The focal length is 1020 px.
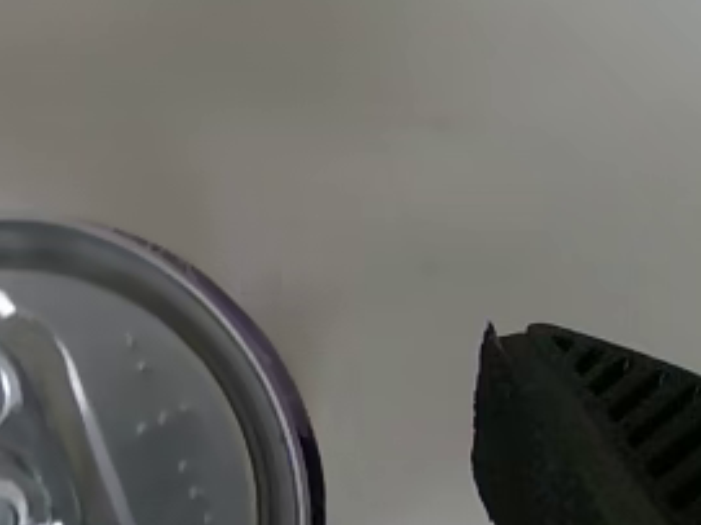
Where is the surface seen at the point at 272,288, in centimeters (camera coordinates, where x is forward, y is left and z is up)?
(23.9, 1.9, -0.6)

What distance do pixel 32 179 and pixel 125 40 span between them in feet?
0.14

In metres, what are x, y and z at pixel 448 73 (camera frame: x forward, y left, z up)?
(0.253, -0.023, 0.045)

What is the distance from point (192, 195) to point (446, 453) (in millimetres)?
84

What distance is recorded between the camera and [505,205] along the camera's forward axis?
0.25 m

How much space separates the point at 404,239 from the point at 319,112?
3.7cm

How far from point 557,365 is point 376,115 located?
14.9 centimetres

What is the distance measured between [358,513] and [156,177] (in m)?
0.09

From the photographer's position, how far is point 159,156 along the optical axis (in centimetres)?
24.2

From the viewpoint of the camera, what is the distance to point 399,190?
24.7 centimetres

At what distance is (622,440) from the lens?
96 millimetres

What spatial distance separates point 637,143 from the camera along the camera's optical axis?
25.4cm

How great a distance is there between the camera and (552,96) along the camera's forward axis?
25.4 cm

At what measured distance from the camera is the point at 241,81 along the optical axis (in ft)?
0.81

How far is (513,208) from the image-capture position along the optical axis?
0.25m

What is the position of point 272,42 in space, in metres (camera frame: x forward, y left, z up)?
(0.250, 0.019, 0.054)

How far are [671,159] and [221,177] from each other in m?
0.11

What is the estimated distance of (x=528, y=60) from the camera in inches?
10.04
